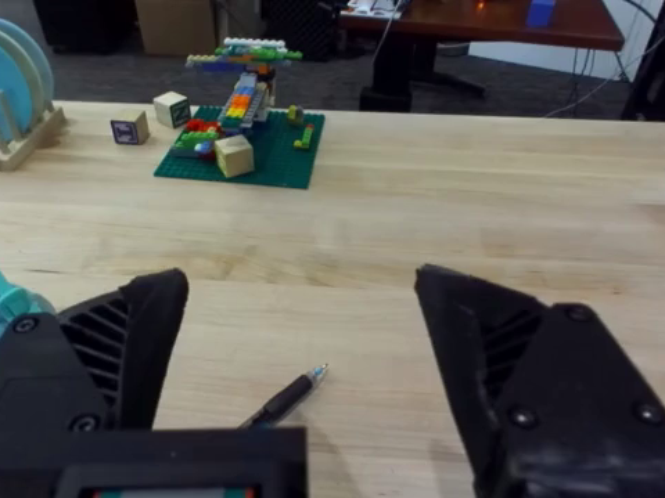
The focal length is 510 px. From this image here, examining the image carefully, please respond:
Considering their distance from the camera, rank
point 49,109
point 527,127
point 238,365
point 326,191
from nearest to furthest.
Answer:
point 238,365 < point 326,191 < point 49,109 < point 527,127

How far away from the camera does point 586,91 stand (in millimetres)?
2821

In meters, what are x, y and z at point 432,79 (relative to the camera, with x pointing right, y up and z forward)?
(0.538, 0.918, 2.765)

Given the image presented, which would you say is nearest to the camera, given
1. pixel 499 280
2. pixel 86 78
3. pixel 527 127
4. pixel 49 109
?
pixel 499 280

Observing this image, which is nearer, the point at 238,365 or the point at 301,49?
the point at 238,365

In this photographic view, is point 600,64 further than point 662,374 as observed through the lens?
Yes

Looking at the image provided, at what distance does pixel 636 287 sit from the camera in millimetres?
423

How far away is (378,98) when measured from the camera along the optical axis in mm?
1468

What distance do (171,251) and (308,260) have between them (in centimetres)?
11.8

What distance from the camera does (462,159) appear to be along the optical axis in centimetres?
56.3

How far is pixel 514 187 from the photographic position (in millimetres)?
525

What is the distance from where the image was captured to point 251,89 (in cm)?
50.7

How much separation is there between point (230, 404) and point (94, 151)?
367 mm

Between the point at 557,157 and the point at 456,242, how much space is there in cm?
20.7

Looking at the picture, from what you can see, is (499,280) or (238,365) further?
(499,280)

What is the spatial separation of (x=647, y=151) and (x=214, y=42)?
2.946 m

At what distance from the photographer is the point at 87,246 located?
1.396ft

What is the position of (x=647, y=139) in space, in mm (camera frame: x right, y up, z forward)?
(367, 129, 616)

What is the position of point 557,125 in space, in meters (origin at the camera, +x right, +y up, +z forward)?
(0.271, 0.151, 0.631)

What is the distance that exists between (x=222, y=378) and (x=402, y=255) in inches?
7.36

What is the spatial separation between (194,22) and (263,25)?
0.427 m

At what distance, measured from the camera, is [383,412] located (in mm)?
322

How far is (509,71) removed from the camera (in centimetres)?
300.9
